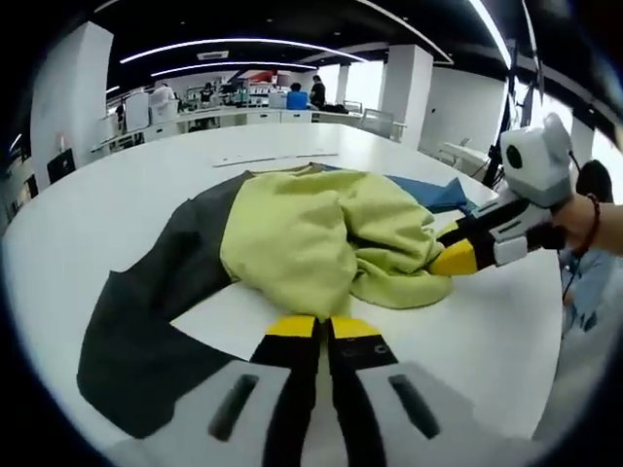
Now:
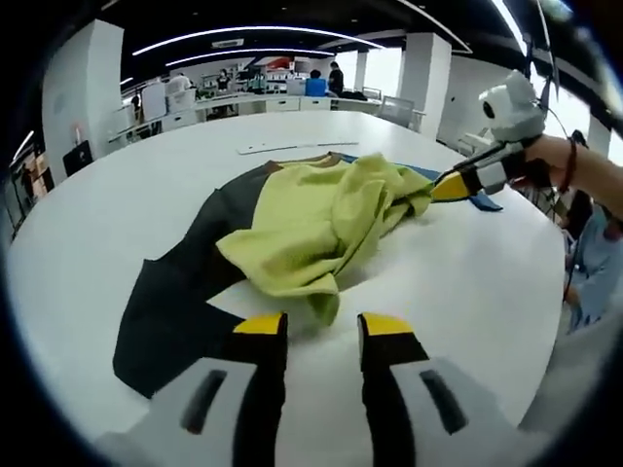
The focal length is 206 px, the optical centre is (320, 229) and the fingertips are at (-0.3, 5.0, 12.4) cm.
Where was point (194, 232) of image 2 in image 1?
[161, 242]
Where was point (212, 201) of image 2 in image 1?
[183, 212]
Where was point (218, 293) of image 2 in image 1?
[184, 311]
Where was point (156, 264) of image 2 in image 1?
[121, 276]
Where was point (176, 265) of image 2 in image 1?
[140, 278]
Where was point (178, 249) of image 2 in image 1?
[144, 261]
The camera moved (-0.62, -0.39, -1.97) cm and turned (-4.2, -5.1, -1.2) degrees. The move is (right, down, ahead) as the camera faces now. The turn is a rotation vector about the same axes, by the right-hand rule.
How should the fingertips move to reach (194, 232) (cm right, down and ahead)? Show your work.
Same point in image 1: (161, 242)
Lens distortion: too large to triangulate
Depth by eye ≈ 18.4 cm
Right of the camera ≈ -13.1 cm
Down from the camera ≈ 0.3 cm
From the fingertips = (right, down, depth) − fingertips = (-13.1, 0.3, 18.4) − (-0.3, 5.0, 12.4) = (-12.8, -4.7, 6.0) cm
Between the fingers? no
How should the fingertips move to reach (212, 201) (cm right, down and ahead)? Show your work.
Same point in image 1: (183, 212)
Lens distortion: too large to triangulate
Depth by eye ≈ 22.8 cm
Right of the camera ≈ -13.3 cm
Down from the camera ≈ -3.4 cm
From the fingertips = (right, down, depth) − fingertips = (-13.3, -3.4, 22.8) − (-0.3, 5.0, 12.4) = (-13.0, -8.4, 10.4) cm
Between the fingers? no
